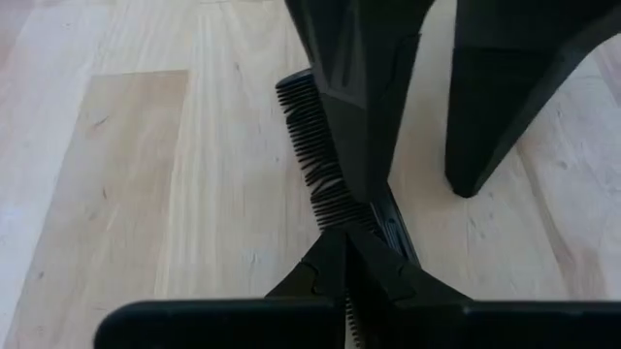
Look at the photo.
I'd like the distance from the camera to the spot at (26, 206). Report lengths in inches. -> Roughly 4.4 inches
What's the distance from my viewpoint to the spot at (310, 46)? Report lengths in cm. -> Roughly 7.7 centimetres
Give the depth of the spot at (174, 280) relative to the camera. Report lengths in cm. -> Roughly 10.1 centimetres
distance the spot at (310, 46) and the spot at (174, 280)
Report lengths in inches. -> Roughly 3.2 inches
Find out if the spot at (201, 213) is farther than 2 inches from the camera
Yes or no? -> Yes
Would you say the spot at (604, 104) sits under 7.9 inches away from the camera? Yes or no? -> Yes
